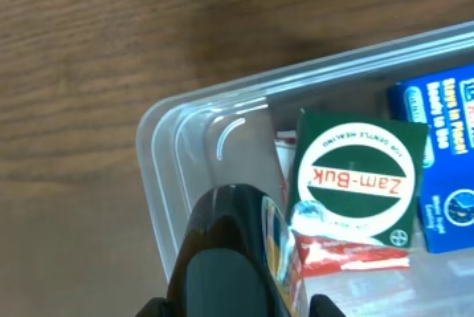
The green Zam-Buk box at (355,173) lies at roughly 20.7 centimeters from the camera.
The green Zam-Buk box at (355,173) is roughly 6.1 centimeters across.
